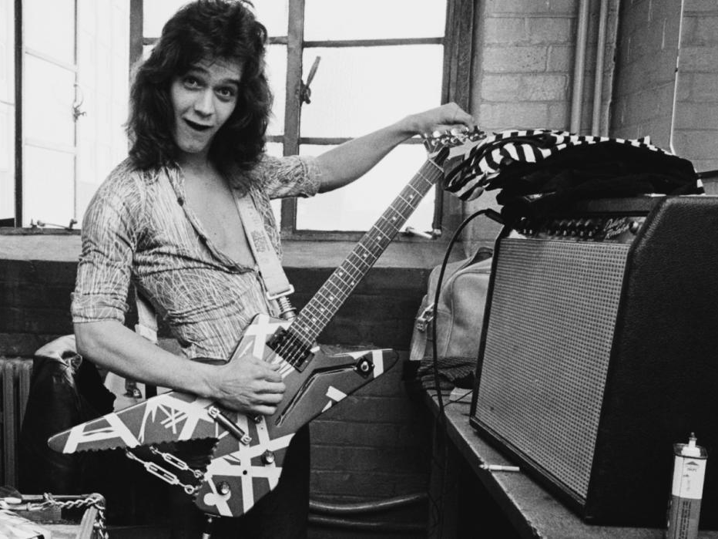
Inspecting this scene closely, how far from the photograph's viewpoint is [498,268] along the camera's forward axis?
1.11 m

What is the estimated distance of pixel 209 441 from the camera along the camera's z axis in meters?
1.27

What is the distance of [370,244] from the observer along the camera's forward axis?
141 cm

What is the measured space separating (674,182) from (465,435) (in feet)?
1.89

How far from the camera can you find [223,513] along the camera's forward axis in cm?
123

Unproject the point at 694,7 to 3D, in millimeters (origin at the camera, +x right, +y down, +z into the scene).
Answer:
(883, -690, 1512)

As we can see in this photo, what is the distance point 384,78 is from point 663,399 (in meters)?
1.84

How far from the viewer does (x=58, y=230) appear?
237 cm

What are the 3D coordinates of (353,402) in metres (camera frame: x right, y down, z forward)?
(-0.02, 0.51, 2.18)

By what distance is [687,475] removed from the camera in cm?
69

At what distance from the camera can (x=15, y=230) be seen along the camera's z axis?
7.75ft

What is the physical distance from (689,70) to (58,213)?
245 centimetres

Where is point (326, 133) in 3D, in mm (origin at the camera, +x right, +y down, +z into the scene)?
(-135, -560, 2330)

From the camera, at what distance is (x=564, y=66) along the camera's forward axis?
79.0 inches

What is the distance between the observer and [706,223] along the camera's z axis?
0.71 m

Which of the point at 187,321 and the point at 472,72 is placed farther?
the point at 472,72

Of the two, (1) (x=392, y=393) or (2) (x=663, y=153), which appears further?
(1) (x=392, y=393)

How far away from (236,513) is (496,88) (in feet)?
5.27

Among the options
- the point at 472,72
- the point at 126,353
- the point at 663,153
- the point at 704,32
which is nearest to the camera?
the point at 663,153

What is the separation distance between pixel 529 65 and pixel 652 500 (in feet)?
5.40

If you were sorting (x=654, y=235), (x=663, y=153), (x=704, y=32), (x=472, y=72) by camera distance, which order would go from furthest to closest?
(x=472, y=72) > (x=704, y=32) > (x=663, y=153) > (x=654, y=235)

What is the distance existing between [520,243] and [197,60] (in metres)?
0.83

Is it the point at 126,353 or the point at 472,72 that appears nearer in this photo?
the point at 126,353
